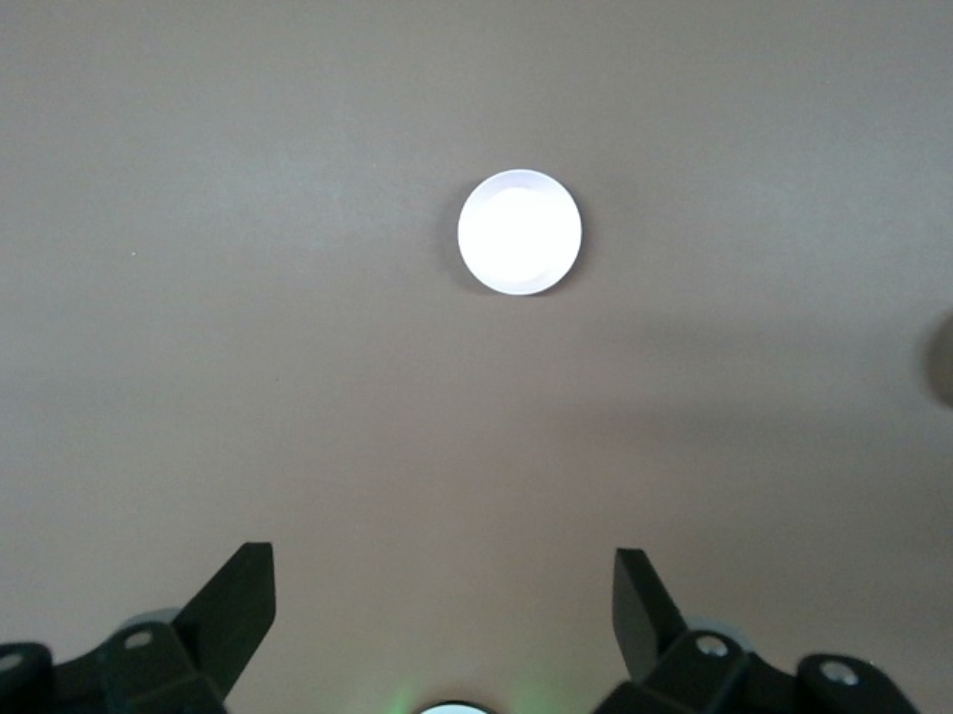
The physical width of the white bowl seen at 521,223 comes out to 121 mm.
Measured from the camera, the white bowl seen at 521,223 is 599 mm away.
